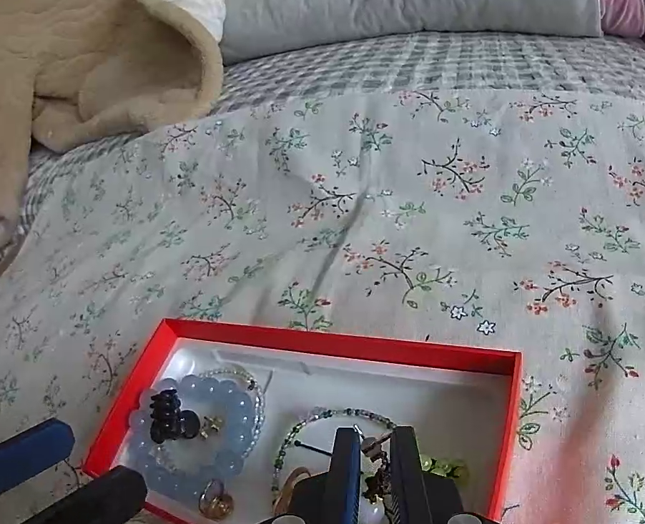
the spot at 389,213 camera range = 13.0 inches
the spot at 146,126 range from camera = 19.4 inches
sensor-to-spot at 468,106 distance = 13.8 inches
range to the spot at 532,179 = 12.1 inches
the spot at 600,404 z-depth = 6.4 inches
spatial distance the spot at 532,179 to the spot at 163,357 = 11.1 inches
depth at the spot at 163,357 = 8.6 inches
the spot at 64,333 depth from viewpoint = 13.3 inches
